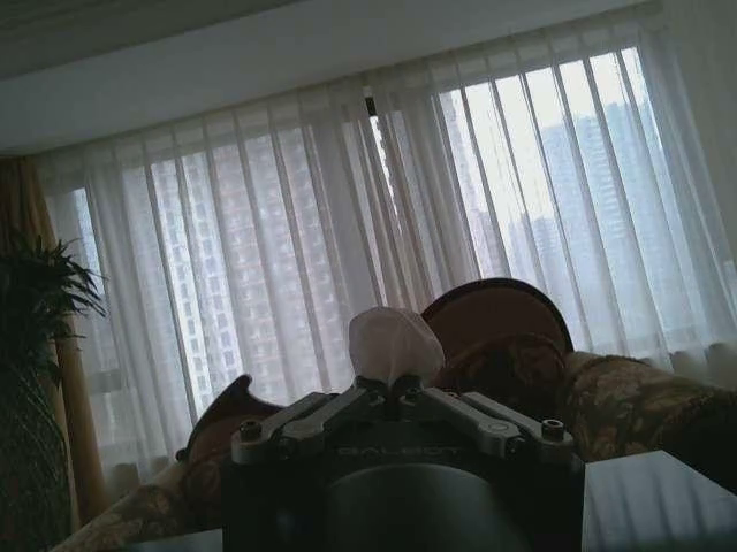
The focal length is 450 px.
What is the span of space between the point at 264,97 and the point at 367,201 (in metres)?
0.847

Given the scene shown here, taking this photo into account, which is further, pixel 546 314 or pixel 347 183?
pixel 347 183

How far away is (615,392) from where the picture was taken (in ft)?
4.008

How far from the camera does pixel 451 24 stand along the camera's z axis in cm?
209.0

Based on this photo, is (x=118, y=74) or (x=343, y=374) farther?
(x=343, y=374)

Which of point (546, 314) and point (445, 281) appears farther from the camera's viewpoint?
point (445, 281)

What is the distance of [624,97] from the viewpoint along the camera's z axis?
8.029ft

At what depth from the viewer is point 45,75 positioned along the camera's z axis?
1.782 meters

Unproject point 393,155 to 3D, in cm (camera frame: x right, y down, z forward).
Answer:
(16.7, -69.1, 253.0)

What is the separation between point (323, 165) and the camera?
253.7 cm

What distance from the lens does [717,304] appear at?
2.358 m

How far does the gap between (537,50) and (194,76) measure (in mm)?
1834

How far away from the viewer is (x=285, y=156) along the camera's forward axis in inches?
100.48

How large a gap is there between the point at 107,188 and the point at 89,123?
1.430ft

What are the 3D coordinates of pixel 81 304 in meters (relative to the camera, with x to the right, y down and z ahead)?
(-1.393, 0.127, 2.208)

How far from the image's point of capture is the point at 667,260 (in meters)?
2.377

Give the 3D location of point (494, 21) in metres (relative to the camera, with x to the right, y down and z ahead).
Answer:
(0.629, -1.240, 2.150)

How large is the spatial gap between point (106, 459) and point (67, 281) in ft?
3.636

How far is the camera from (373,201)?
2.511 meters

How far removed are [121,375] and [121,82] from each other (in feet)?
5.165

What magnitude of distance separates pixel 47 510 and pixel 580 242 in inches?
117.66
